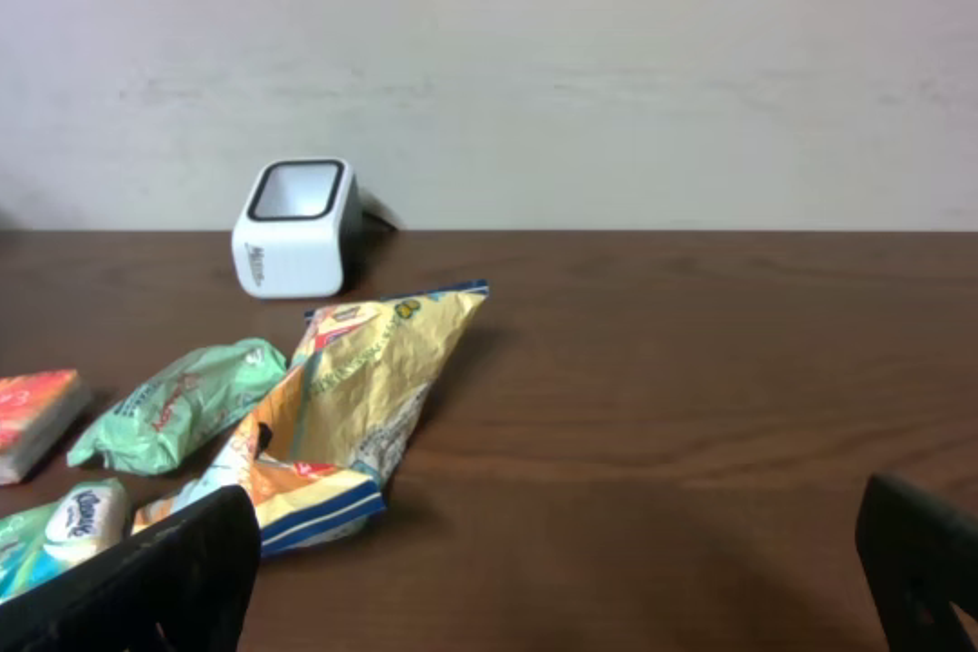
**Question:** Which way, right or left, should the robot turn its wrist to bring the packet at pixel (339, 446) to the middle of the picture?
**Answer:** left

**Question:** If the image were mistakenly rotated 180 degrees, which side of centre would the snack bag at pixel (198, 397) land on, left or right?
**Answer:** right

